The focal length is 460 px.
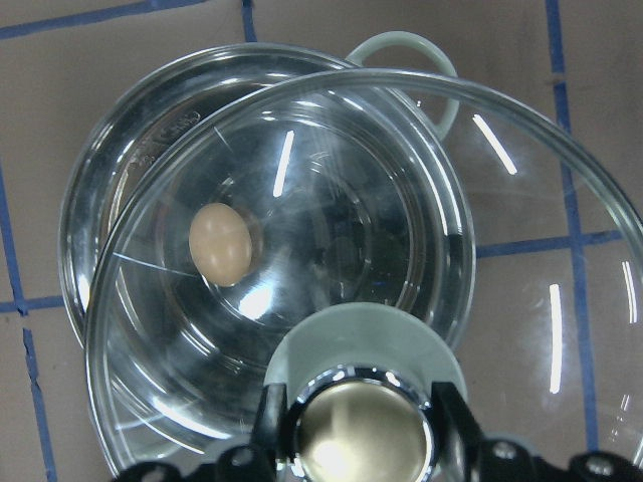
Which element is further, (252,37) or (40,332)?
(40,332)

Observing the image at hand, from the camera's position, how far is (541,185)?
37.2 cm

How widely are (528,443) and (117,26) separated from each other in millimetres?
493

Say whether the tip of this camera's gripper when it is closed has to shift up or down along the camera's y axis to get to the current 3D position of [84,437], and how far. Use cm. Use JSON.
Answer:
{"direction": "down", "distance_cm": 12.2}

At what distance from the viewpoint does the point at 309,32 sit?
0.378 meters

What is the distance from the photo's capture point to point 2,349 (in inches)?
16.65

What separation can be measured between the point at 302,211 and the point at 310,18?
160 millimetres

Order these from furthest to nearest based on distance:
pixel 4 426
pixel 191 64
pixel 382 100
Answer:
1. pixel 4 426
2. pixel 382 100
3. pixel 191 64

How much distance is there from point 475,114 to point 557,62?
74mm

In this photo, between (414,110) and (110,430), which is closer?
(110,430)

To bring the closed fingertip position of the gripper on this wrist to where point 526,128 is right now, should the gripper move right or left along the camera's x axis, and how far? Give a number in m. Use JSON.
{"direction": "right", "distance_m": 0.070}

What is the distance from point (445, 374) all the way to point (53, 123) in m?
0.398

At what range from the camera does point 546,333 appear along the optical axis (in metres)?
0.381

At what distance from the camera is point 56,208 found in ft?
1.335

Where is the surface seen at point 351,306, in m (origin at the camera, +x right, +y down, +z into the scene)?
(0.008, 0.025, 0.166)

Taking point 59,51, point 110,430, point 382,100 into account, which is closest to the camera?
point 110,430

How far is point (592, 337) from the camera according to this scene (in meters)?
0.378

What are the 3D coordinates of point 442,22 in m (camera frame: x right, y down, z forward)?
(0.091, -0.172, 0.369)

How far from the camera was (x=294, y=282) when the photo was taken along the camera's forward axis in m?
0.356

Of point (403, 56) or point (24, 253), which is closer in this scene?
point (403, 56)

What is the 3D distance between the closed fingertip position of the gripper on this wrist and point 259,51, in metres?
0.186

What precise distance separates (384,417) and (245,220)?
240 mm

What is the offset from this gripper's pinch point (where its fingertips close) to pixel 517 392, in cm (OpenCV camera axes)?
(14.8, 6.9, 22.7)

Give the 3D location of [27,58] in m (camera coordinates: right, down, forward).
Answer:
(-0.259, -0.155, 0.399)

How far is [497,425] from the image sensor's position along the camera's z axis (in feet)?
1.279

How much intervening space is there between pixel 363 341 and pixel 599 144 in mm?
312

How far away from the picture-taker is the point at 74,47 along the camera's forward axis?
0.394 m
